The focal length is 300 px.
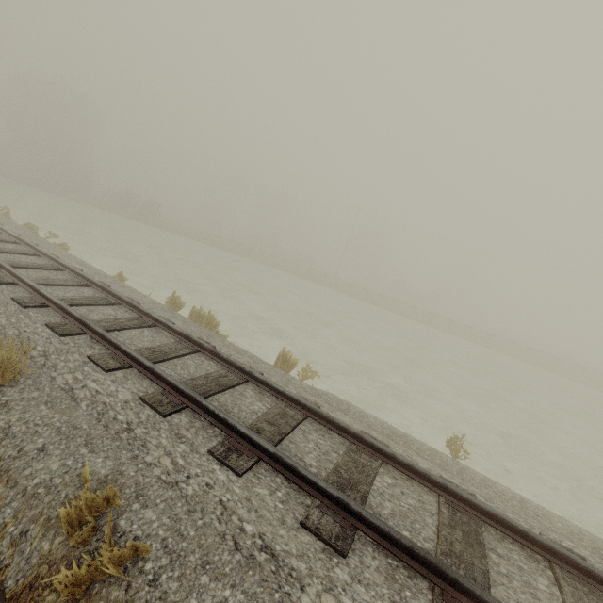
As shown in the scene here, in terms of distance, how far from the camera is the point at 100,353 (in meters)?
5.19

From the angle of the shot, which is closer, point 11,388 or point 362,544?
point 362,544

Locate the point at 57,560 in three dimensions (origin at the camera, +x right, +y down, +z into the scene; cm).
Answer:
(-211, 224, 261)

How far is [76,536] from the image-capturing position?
8.31ft

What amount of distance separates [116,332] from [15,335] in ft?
4.98

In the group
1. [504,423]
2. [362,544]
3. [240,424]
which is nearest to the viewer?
[362,544]

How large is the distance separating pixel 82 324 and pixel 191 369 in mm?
2335

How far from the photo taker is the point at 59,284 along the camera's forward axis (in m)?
7.66

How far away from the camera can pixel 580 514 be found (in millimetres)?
7562

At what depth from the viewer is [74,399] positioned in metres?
4.25

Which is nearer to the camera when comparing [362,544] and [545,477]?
[362,544]

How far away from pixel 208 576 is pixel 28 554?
162cm

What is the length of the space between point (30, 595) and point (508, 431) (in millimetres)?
13623

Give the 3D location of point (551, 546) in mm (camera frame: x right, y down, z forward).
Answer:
(3243, 3182, 3908)

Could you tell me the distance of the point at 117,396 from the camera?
4.39 m

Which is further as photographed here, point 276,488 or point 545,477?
point 545,477

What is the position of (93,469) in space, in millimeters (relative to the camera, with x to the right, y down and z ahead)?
(-2291, 1854, 3324)

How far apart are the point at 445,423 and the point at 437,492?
670 centimetres

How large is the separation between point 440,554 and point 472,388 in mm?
13887

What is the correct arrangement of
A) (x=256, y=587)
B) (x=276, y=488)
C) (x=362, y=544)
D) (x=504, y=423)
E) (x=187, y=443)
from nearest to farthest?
1. (x=256, y=587)
2. (x=362, y=544)
3. (x=276, y=488)
4. (x=187, y=443)
5. (x=504, y=423)
